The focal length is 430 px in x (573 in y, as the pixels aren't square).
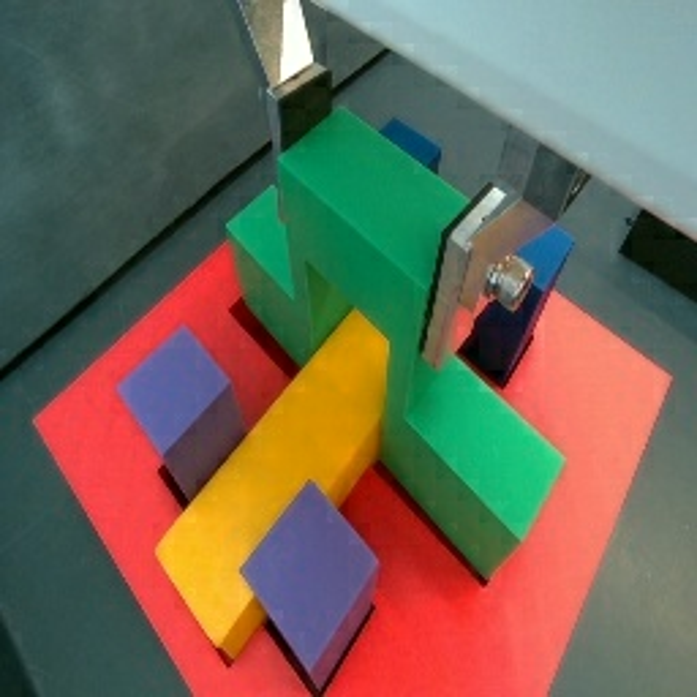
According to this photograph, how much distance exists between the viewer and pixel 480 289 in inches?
4.35

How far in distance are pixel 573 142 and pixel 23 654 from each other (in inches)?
11.05

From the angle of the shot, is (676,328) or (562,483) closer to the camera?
(562,483)

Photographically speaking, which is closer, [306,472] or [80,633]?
[306,472]

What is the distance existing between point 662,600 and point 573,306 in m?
0.12

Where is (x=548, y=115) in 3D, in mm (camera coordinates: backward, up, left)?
(-62, 26, -30)

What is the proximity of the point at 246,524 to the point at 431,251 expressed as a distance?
0.326 ft

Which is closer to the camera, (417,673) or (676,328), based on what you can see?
(417,673)

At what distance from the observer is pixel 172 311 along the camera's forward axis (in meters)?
0.24

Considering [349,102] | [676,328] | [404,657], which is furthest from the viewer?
[349,102]

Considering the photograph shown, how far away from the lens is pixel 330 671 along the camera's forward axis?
155 millimetres

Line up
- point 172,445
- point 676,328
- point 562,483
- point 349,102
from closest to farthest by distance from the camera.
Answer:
point 172,445
point 562,483
point 676,328
point 349,102

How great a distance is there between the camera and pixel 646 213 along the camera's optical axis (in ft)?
0.99

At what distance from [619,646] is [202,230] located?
337mm

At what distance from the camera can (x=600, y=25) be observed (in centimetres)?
5.2

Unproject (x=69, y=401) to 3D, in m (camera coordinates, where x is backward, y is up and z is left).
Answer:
(-0.213, -0.019, 0.136)

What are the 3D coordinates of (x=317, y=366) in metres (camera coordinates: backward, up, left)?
(-0.187, -0.005, 0.010)

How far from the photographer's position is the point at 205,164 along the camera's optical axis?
0.35 metres

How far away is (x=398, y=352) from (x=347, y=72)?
1.147 ft

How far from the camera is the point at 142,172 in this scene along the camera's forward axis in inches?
12.64

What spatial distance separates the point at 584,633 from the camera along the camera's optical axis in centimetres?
21.5

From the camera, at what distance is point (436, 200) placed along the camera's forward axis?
0.13 meters

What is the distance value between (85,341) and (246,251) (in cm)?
16.7
